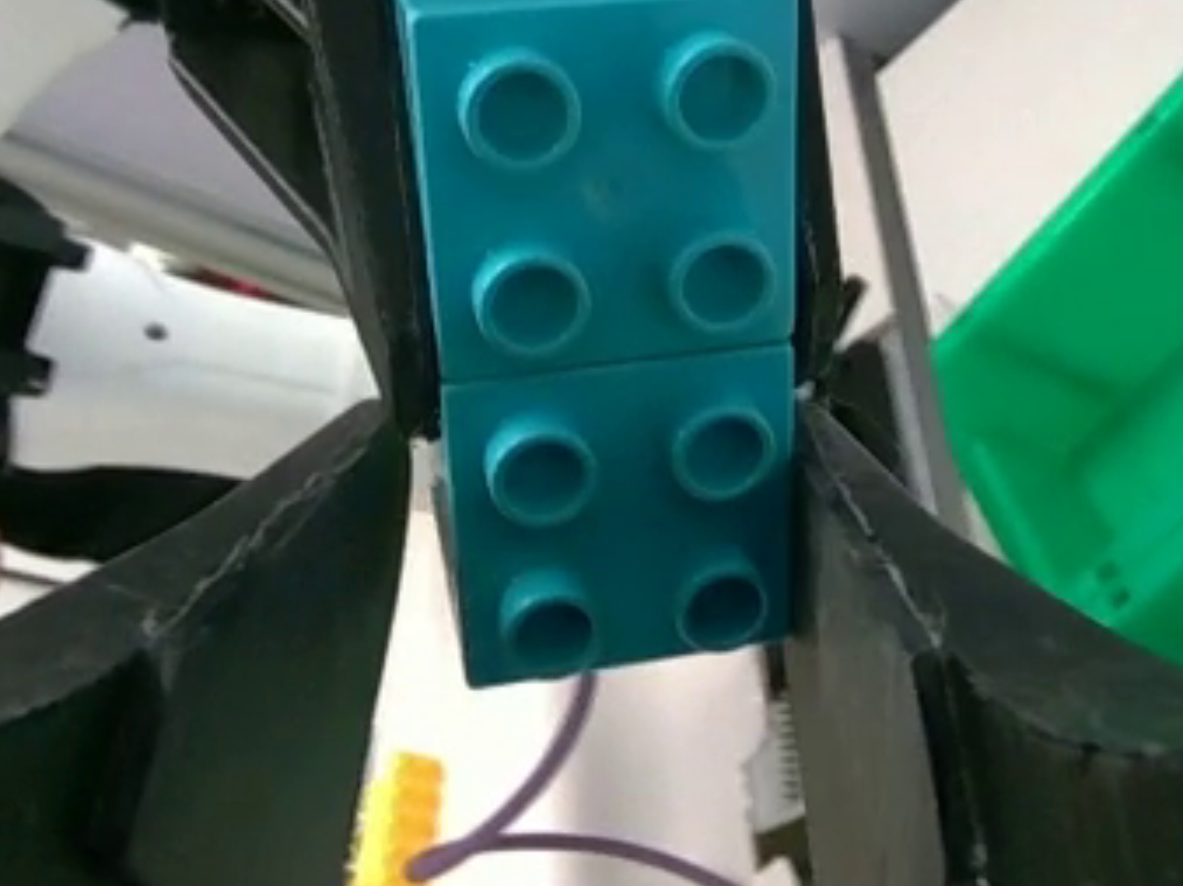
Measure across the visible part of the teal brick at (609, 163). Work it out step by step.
Physical size: about 3.1 cm
Endpoints: (419, 179), (792, 148)
Apparent size = sqrt((792 - 419)^2 + (179 - 148)^2) = 374 px
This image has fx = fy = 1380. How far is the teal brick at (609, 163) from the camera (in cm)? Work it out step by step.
Distance = focal length * physical size / apparent size = 1380 * 3.1 / 374 = 11.4 cm
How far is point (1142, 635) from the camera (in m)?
0.378
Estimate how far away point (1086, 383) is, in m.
0.488
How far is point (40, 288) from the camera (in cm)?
44.2
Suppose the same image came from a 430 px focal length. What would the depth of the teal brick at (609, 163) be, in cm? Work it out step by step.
Distance = focal length * physical size / apparent size = 430 * 3.1 / 374 = 3.6 cm
